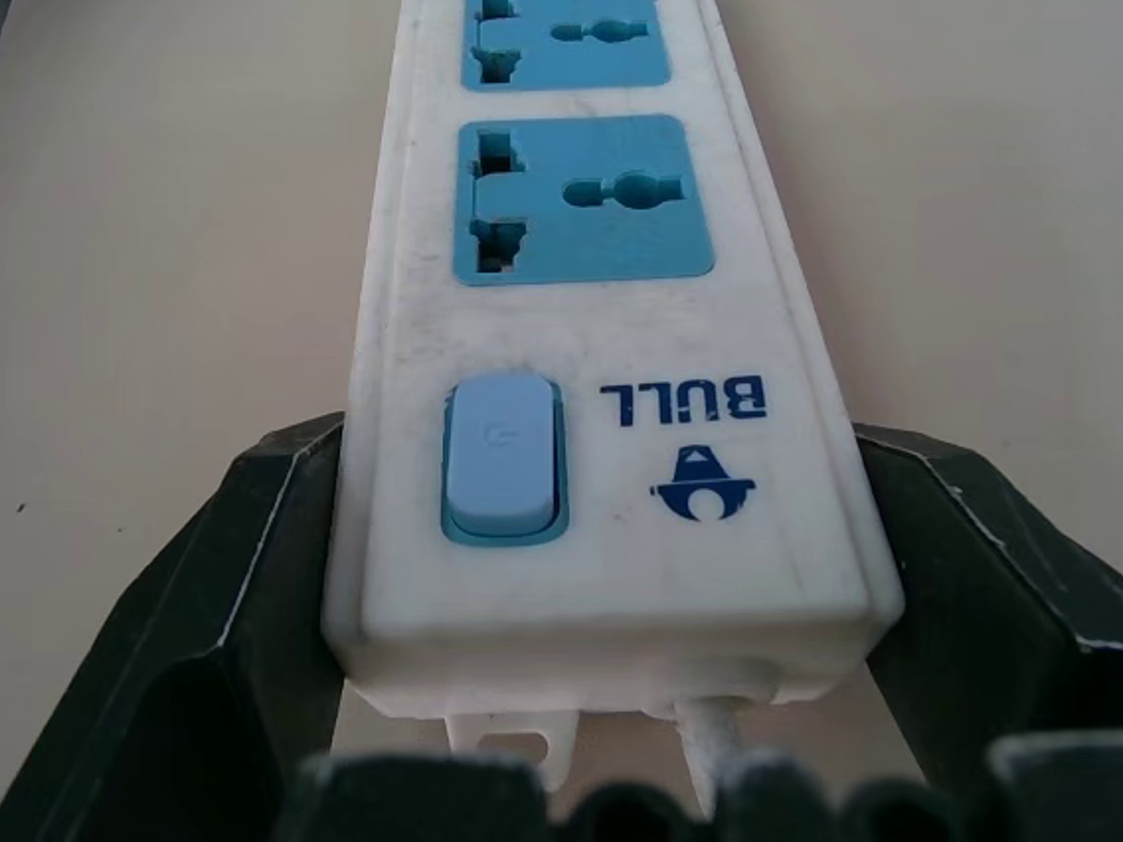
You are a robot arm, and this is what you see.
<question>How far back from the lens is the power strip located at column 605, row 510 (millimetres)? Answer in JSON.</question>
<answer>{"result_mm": 77}</answer>
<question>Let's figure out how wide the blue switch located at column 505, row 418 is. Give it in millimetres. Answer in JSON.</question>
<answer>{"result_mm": 12}</answer>
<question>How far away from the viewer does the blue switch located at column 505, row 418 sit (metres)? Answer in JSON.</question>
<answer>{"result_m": 0.080}</answer>
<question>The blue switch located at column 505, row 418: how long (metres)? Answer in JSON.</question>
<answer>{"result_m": 0.018}</answer>
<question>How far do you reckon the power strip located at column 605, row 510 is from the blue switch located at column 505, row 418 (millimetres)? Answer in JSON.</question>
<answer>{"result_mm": 14}</answer>
